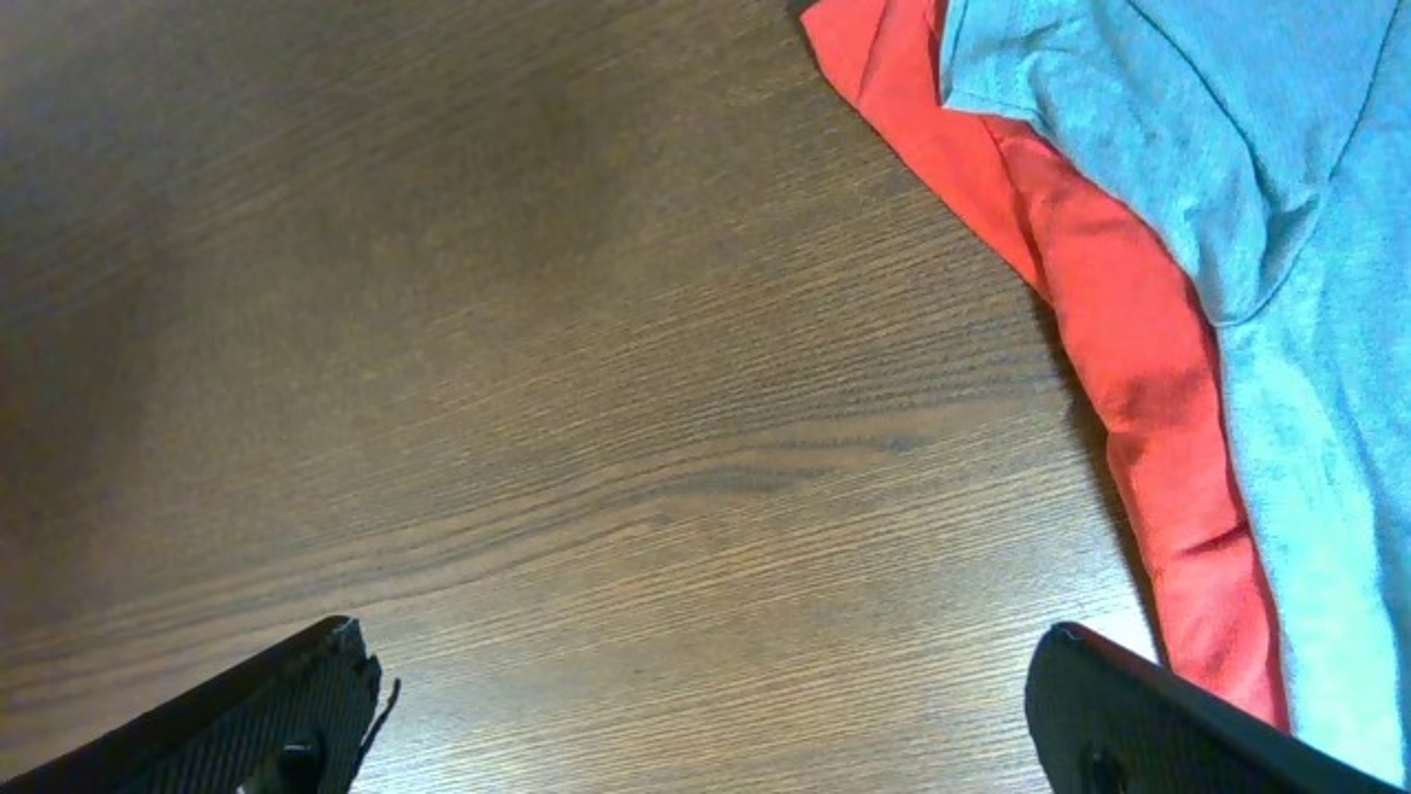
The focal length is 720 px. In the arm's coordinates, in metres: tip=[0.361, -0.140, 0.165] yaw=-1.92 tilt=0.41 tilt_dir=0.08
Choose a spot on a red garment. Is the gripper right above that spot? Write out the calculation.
Red garment: pixel (1103, 331)
Where the gripper would land: (786, 461)
Gap right in the picture ≈ 0.101 m
Gap up in the picture ≈ 0.047 m
Picture right, in the arm's axes = (cos(yaw), sin(yaw)) = (cos(-1.92), sin(-1.92)) = (-0.342, -0.940)
Picture up, in the arm's axes = (-sin(yaw), cos(yaw)) = (0.940, -0.342)
Move = gap right * picture right + gap up * picture up = 0.101 * (-0.342, -0.940) + 0.047 * (0.940, -0.342) = (0.010, -0.111) m
Goal = tip + move = (0.361, -0.140) + (0.010, -0.111) = (0.371, -0.251) m
Length of the move = sqrt(0.010^2 + (-0.111)^2) = 0.111 m
Lined up (within 0.02 m)? 0.111 >= 0.02, so no
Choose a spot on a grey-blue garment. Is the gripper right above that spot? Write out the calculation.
Grey-blue garment: pixel (1235, 153)
Where the gripper would land: (786, 461)
Gap right in the picture ≈ 0.131 m
Gap up in the picture ≈ 0.098 m
Picture right, in the arm's axes = (cos(yaw), sin(yaw)) = (cos(-1.92), sin(-1.92)) = (-0.342, -0.940)
Picture up, in the arm's axes = (-sin(yaw), cos(yaw)) = (0.940, -0.342)
Move = gap right * picture right + gap up * picture up = 0.131 * (-0.342, -0.940) + 0.098 * (0.940, -0.342) = (0.047, -0.157) m
Goal = tip + move = (0.361, -0.140) + (0.047, -0.157) = (0.408, -0.297) m
Length of the move = sqrt(0.047^2 + (-0.157)^2) = 0.164 m
Lined up (within 0.02 m)? 0.164 >= 0.02, so no
